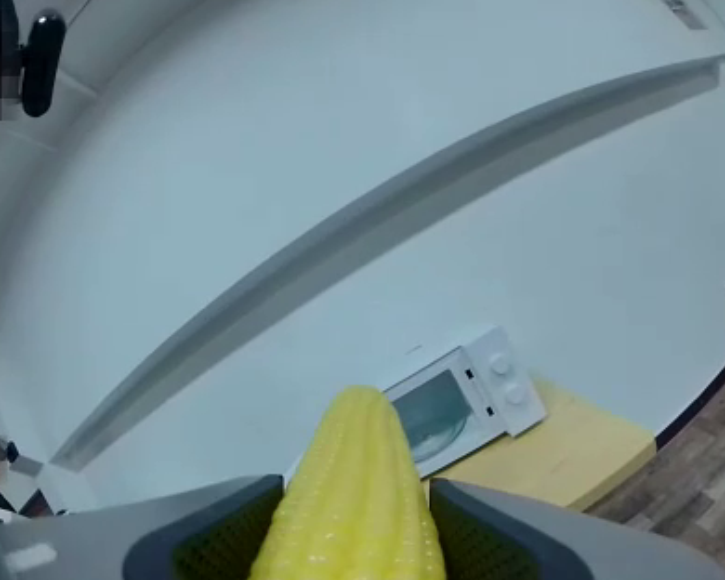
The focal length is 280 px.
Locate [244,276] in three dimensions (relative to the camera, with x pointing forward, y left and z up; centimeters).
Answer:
(90.3, 39.1, 5.5)

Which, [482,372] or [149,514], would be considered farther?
[482,372]

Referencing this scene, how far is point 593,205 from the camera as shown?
931 millimetres

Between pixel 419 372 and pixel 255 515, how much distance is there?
0.561 m

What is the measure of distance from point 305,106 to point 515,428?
1184 millimetres

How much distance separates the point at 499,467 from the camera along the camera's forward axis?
48.0 centimetres

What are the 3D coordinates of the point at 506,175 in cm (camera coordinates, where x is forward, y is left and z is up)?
(98.7, -53.2, 44.3)

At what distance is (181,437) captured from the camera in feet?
3.456

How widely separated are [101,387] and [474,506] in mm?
1573

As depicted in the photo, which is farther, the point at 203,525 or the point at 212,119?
the point at 212,119

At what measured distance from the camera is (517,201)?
0.973 meters

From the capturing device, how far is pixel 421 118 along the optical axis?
88.7cm

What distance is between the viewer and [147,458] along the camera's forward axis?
1.072m

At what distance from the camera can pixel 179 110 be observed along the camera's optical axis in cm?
104.1

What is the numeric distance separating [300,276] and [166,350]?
0.657 meters

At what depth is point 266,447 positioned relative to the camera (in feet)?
3.275

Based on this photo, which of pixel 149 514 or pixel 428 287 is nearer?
pixel 149 514
